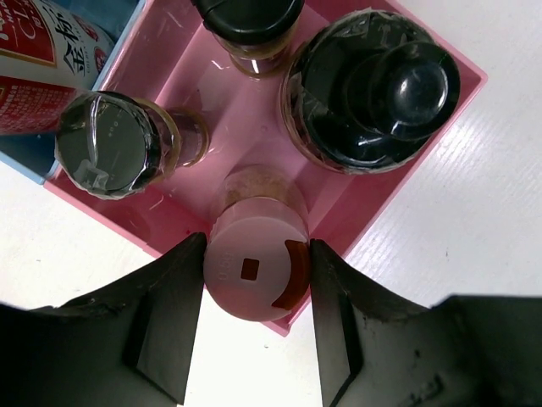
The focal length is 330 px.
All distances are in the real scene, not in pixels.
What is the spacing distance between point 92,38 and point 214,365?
0.541ft

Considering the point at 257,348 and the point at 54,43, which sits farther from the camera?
the point at 257,348

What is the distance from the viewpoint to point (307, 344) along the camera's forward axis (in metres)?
0.049

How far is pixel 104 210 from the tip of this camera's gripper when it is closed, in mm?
85

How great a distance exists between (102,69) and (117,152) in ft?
0.183

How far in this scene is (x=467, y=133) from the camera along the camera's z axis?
0.231 m

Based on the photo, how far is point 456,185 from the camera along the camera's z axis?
0.239m

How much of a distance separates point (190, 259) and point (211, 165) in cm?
13.3

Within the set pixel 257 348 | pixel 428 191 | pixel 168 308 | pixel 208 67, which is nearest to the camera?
pixel 168 308

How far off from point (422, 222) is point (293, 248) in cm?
15.4

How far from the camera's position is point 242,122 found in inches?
8.91

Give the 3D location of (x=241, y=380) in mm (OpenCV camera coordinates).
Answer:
(-25, 146, 278)

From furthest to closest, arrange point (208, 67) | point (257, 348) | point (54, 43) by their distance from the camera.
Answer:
point (257, 348) > point (208, 67) > point (54, 43)

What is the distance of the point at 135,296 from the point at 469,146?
0.787 feet

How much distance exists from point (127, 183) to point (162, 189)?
108 millimetres

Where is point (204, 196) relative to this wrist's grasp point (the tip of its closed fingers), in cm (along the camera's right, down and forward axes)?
(-4.1, -2.4, 8.9)

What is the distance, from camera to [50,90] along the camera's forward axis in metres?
0.134

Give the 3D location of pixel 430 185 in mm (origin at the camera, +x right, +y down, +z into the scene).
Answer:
(115, -15, 239)

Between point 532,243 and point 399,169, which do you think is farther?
point 532,243

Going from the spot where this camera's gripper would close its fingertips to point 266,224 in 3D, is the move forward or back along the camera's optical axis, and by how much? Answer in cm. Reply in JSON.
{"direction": "back", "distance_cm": 1.9}

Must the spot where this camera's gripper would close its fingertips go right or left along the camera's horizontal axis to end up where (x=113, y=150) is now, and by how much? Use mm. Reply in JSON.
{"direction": "left", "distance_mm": 54}

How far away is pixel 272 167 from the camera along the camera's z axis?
0.759 ft

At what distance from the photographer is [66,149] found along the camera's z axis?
125mm

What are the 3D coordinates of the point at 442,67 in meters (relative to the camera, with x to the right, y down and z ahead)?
(0.043, -0.035, 0.083)

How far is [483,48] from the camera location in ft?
0.715

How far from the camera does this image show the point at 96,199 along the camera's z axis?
0.175m

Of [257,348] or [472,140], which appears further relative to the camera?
[257,348]
